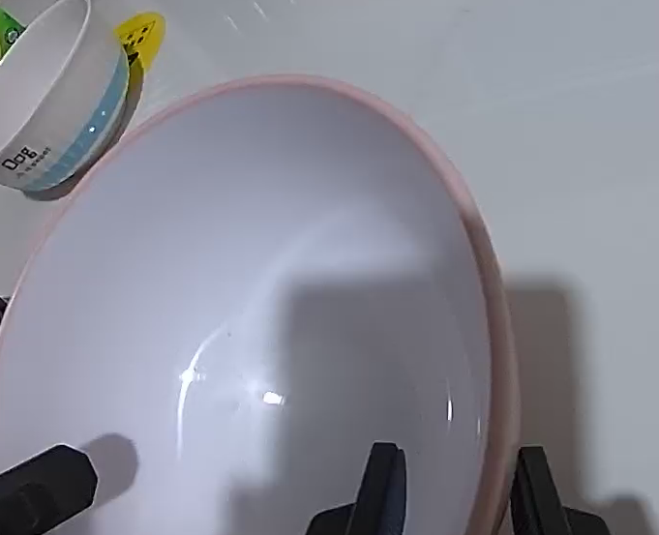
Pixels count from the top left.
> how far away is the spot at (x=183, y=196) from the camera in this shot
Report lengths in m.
0.169
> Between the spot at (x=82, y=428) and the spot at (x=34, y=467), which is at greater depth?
spot at (x=82, y=428)
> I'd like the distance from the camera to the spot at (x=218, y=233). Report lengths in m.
0.176
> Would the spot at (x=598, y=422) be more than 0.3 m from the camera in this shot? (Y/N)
N
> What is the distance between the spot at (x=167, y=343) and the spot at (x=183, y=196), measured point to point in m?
0.048
